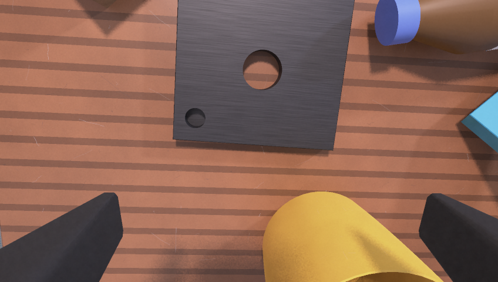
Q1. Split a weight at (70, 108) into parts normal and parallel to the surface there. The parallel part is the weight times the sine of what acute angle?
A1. Around 0 degrees

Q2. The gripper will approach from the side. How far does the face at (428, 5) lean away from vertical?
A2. Around 62 degrees

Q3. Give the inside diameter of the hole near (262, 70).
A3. Around 1.0 inches

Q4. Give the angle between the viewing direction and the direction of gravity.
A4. Around 12 degrees

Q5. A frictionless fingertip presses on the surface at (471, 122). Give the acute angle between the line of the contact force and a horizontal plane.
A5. Around 0 degrees

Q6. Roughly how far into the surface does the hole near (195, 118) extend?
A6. Around 0.3 inches

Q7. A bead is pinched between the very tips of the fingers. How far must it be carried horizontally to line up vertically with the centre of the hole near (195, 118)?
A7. Around 1.6 inches

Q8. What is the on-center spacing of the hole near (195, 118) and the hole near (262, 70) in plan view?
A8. Around 2.2 inches

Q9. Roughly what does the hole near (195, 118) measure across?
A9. Around 0.5 inches

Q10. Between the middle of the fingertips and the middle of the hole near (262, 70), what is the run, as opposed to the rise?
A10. Around 1.9 inches

